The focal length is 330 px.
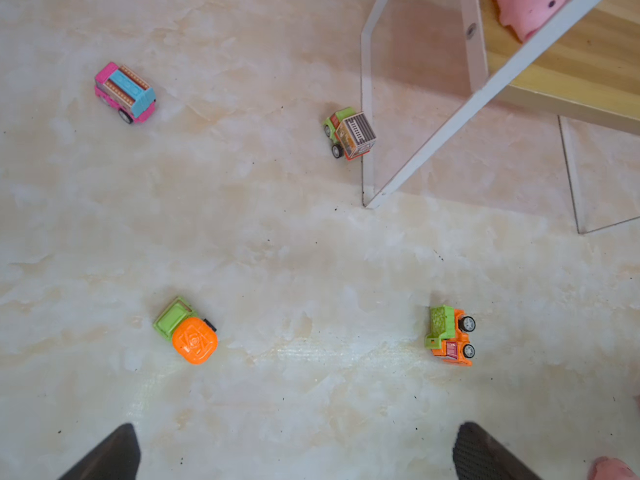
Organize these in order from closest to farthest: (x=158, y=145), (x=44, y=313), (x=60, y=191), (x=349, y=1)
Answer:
(x=44, y=313), (x=60, y=191), (x=158, y=145), (x=349, y=1)

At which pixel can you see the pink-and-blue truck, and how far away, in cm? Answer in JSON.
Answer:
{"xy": [124, 92], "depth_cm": 25.4}

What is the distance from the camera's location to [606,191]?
1.484 feet

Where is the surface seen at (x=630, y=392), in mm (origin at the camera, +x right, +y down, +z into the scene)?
(337, 157, 376)

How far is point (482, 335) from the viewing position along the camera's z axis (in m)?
0.337

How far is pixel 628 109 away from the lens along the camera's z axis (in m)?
0.219

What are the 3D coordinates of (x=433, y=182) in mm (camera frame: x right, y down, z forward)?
(122, -59, 369)

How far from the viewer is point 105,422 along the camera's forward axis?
0.220 metres

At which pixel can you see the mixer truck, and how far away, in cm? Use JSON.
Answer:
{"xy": [186, 329], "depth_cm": 22.0}

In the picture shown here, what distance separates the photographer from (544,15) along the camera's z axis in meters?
0.188

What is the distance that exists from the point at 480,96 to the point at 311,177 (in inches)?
6.45

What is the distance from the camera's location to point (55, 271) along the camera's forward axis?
9.21 inches

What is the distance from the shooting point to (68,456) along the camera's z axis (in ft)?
0.682

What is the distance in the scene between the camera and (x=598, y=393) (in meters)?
0.362

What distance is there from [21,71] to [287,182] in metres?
0.241

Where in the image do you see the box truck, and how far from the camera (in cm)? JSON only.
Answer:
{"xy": [348, 132], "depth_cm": 30.9}

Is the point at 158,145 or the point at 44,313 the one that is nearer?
the point at 44,313

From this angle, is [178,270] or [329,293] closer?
[178,270]

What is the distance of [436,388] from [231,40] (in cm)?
37.8

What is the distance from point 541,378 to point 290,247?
0.287m
